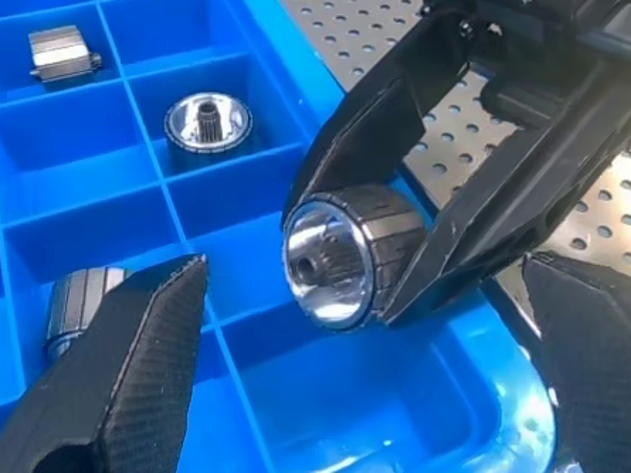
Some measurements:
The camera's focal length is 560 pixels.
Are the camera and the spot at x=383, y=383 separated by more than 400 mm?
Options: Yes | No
No
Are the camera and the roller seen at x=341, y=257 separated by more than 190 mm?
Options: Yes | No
No
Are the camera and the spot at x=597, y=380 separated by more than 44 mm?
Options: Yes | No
Yes
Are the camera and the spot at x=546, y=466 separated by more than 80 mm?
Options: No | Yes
Yes
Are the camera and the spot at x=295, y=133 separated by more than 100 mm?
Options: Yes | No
Yes
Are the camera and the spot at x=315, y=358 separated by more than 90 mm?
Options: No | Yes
Yes
